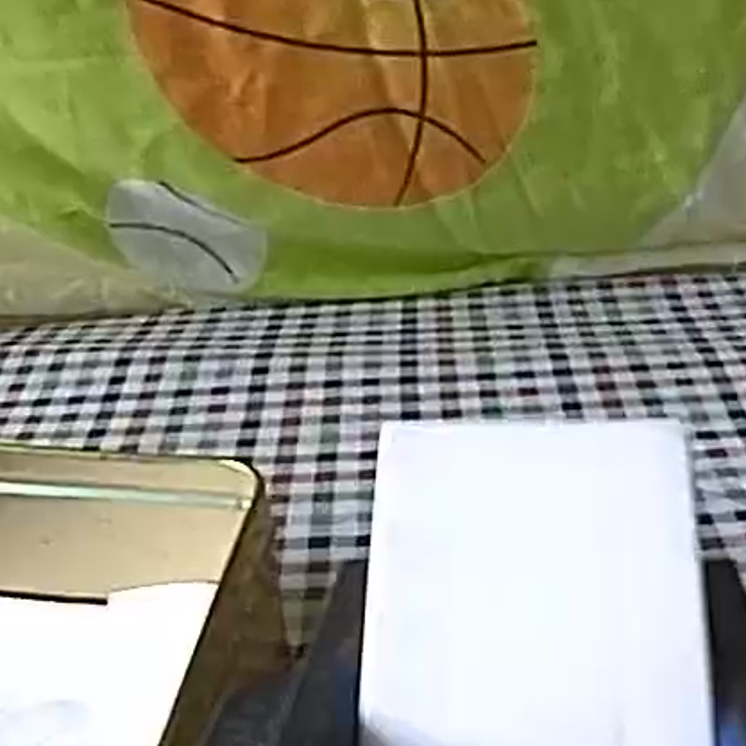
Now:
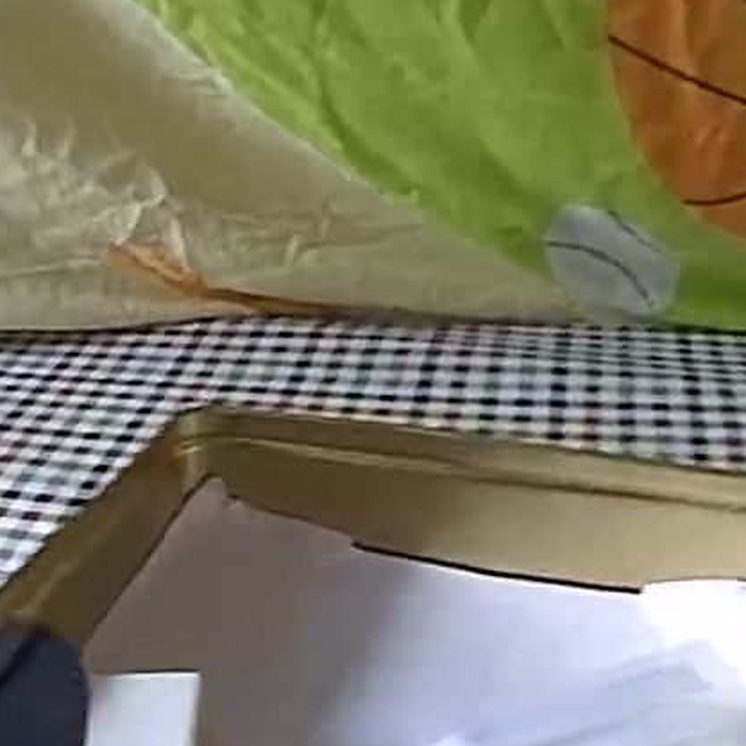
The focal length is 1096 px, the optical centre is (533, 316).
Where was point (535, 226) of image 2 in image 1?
[94, 207]
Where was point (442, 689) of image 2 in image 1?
out of view
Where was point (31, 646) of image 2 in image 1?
on the gripper
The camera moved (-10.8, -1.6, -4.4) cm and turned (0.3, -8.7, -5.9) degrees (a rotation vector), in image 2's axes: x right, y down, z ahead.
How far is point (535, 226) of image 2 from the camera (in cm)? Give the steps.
Match in image 1: (94, 207)
Lens distortion: too large to triangulate
Depth by eye ≈ 47.8 cm
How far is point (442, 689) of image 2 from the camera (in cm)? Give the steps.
Match in image 1: out of view, so can't triangulate
Depth by eye ≈ 27.8 cm
